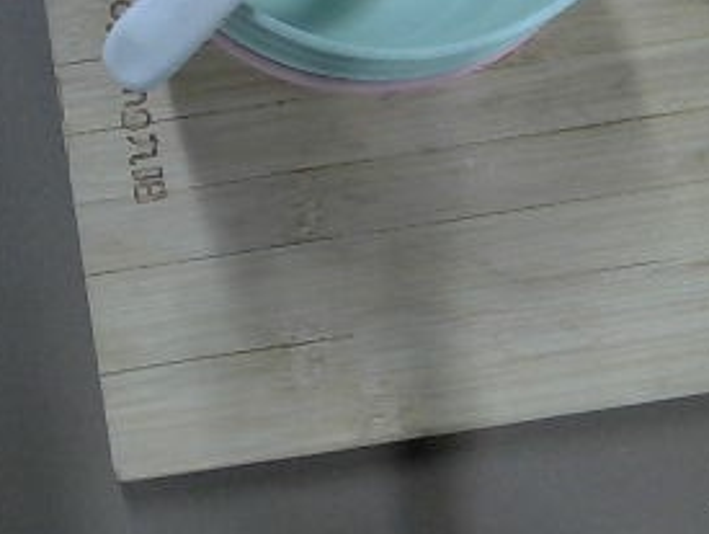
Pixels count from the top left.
In camera coordinates, the surface at <210, 455> has a depth of 36 centimeters.
By my estimate, the surface at <563, 321> is 38 centimeters from the camera.
The 3D distance between the surface at <573, 372> and the surface at <199, 491> comes to 12 centimeters.
The straight-line distance between the surface at <416, 460> and the surface at <297, 96> is 12 centimeters.
